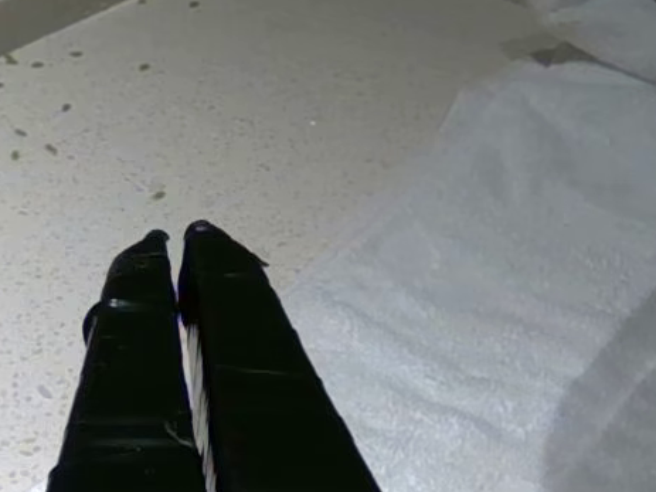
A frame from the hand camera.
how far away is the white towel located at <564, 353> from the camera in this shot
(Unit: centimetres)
It's roughly 44.5 centimetres from the lens.

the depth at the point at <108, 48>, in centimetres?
I'd say 62.2 centimetres.

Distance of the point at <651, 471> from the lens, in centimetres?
Approximately 40.2 centimetres.

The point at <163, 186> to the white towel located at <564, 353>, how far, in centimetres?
I'd say 22.0 centimetres.

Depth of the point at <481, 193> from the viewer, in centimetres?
It's about 52.6 centimetres away.

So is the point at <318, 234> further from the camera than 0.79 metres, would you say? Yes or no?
no

